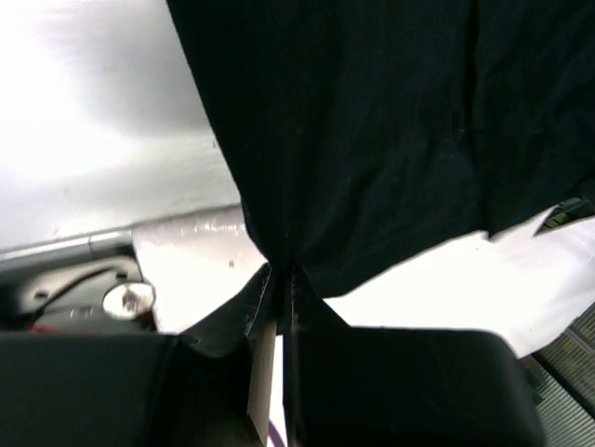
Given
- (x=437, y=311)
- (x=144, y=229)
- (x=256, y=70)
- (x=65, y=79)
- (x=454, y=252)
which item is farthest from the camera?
(x=437, y=311)

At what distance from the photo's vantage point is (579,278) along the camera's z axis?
613 millimetres

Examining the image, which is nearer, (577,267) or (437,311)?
(437,311)

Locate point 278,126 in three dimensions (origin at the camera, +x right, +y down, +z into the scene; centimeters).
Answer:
(-0.8, -5.3, 18.8)

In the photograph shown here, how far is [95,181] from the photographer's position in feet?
0.56

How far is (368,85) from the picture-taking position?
0.19 metres

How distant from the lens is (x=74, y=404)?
30mm

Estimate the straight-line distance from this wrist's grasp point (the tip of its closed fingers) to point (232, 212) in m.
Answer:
0.08

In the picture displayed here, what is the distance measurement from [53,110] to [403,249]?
229 mm

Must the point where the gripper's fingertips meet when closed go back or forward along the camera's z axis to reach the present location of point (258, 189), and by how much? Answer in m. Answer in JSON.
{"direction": "forward", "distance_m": 0.050}

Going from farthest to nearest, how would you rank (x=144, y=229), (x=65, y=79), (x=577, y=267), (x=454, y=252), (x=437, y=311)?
1. (x=577, y=267)
2. (x=437, y=311)
3. (x=454, y=252)
4. (x=144, y=229)
5. (x=65, y=79)

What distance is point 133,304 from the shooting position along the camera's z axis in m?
0.24

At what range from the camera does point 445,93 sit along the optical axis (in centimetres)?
21.7

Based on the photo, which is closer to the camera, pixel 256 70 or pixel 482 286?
pixel 256 70

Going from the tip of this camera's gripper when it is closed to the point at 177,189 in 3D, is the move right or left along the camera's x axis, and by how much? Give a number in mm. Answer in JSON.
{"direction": "left", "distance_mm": 56}

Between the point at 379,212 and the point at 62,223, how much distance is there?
183mm

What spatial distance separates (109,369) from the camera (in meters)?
0.03

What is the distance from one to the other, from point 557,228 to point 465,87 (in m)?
0.31

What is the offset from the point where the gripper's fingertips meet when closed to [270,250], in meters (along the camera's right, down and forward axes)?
(-0.009, -0.004, 0.068)

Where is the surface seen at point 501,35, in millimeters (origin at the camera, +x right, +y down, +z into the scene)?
(120, -112, 208)

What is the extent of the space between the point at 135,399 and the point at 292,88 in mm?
169

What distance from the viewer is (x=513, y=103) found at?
23.4 cm

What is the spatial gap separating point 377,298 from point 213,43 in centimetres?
27.4

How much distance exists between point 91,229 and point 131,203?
2.5 centimetres

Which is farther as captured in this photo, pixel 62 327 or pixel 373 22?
pixel 62 327

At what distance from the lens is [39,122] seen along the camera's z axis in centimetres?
14.6

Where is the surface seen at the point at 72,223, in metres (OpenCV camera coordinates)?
(-0.111, -0.003, 0.180)
